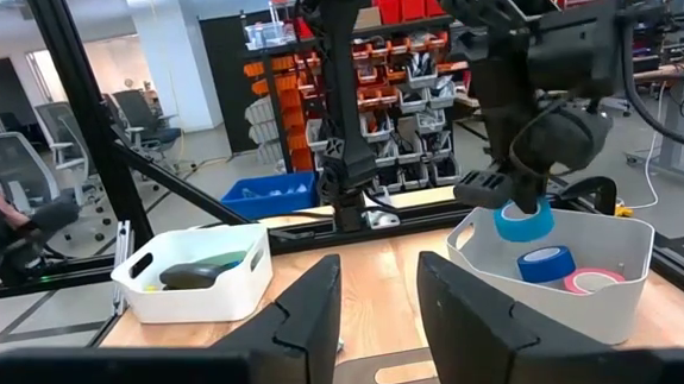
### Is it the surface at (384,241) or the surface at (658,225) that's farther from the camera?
The surface at (658,225)

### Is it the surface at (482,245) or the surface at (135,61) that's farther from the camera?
The surface at (135,61)

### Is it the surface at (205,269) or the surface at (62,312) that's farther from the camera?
The surface at (62,312)

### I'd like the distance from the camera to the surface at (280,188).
2.56m

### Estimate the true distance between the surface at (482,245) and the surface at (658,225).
2.11m

